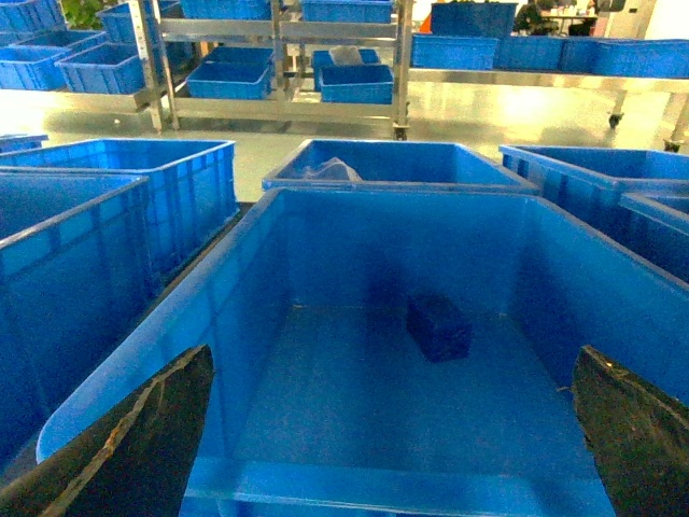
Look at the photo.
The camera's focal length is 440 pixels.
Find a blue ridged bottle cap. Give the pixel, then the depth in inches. The camera can't see the blue ridged bottle cap from here.
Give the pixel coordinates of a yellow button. I can't spot any yellow button.
